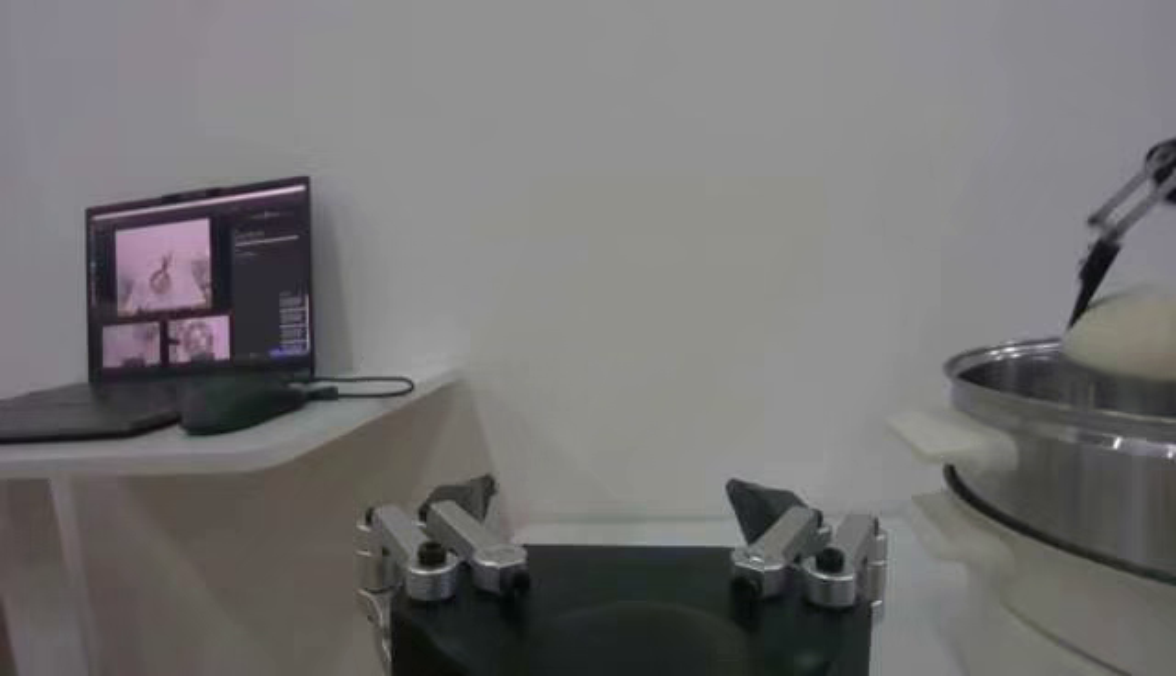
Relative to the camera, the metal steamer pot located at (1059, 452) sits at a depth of 0.295 metres.
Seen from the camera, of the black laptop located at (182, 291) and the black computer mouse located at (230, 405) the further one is the black laptop.
